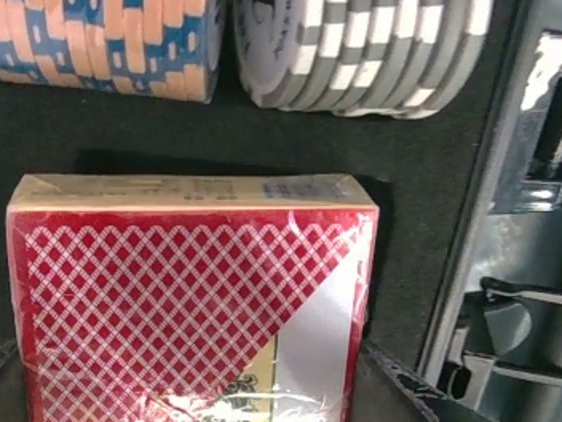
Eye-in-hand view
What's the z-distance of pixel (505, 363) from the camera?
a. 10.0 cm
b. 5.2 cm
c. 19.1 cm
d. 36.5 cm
c. 19.1 cm
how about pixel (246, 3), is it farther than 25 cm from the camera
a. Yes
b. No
b. No
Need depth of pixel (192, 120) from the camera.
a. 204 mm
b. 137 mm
b. 137 mm
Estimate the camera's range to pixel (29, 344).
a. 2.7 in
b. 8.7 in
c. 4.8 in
c. 4.8 in
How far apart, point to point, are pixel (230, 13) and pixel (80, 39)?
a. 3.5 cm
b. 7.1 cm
a. 3.5 cm
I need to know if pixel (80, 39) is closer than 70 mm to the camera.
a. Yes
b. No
b. No
